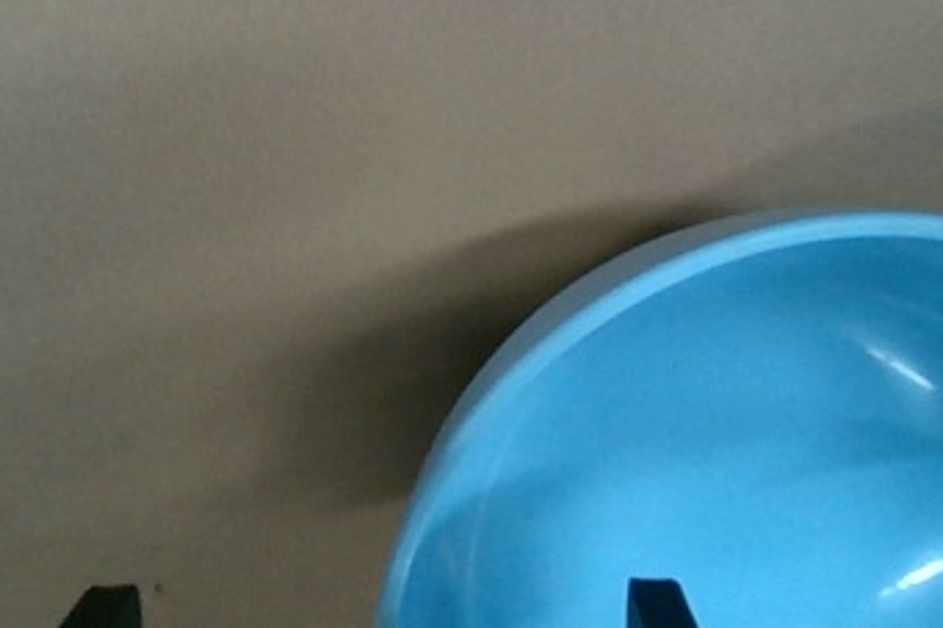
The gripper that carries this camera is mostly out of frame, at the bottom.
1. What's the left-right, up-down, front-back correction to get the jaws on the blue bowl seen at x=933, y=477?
right by 10.2 cm / up by 1.0 cm / forward by 4.0 cm
